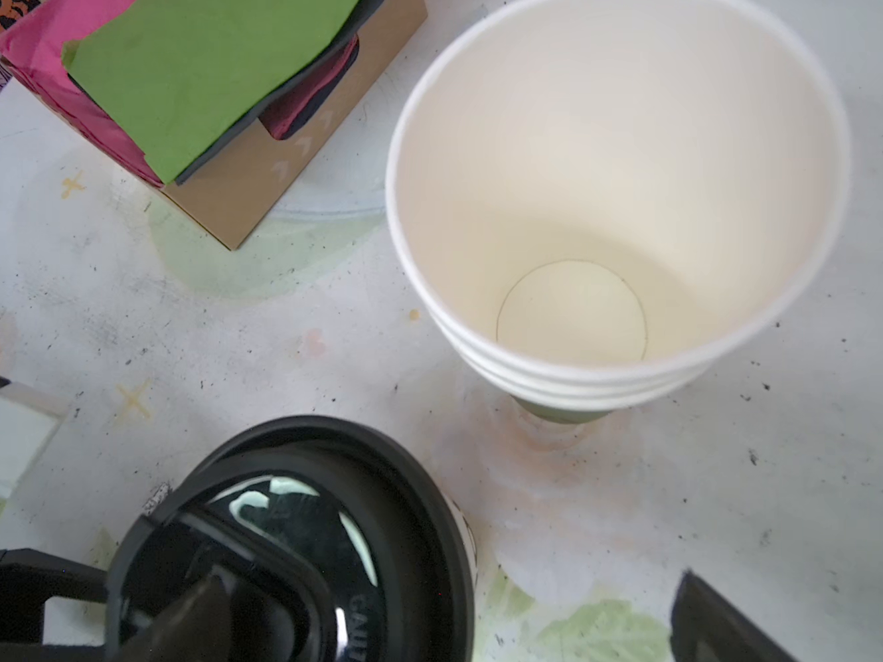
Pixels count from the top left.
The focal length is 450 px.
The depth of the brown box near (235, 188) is 0.260m.
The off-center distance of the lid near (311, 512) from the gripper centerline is 0.030m left.
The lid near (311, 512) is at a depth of 0.099m.
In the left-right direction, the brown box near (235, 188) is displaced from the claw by 0.122m left.
